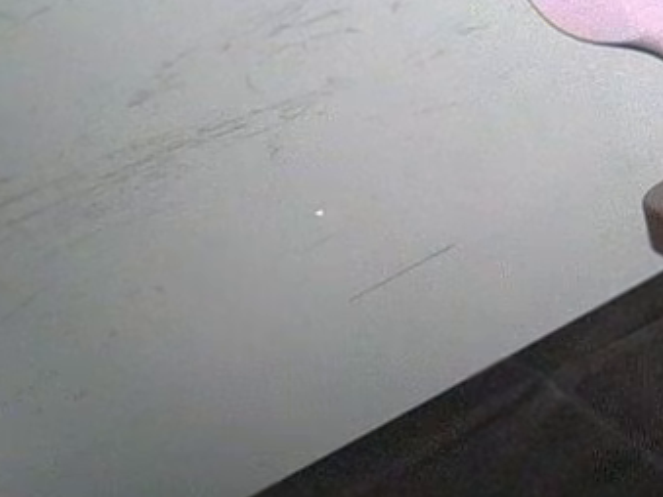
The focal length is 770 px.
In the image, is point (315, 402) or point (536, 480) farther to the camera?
point (315, 402)

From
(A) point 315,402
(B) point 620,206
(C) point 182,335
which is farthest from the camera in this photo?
(B) point 620,206

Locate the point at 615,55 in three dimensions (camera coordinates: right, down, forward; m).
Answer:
(0.280, -0.189, 0.771)

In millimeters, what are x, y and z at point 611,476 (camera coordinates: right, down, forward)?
(127, 104, 340)

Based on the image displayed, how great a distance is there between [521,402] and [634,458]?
0.231ft

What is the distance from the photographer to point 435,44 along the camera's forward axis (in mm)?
706

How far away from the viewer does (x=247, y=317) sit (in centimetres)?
70.5

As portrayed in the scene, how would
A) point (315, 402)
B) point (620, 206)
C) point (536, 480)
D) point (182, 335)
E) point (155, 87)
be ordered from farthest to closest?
point (620, 206) > point (315, 402) > point (182, 335) > point (155, 87) > point (536, 480)

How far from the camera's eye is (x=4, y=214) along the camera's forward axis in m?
0.620

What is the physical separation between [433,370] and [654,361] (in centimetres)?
39.9

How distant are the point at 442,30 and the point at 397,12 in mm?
46

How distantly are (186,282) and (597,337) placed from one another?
375mm

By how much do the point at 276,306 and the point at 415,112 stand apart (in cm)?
21.8

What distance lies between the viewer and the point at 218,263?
685 millimetres

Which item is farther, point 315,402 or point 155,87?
point 315,402

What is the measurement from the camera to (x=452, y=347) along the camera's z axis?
0.787 m

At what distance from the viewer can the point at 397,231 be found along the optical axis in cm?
73.6

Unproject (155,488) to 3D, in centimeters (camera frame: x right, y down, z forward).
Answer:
(-16.6, 22.6, 71.2)

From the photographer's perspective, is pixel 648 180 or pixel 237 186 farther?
pixel 648 180

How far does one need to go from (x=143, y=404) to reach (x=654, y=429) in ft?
1.537

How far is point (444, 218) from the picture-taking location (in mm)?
749

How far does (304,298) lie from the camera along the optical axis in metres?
0.719

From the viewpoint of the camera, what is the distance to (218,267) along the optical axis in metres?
0.685
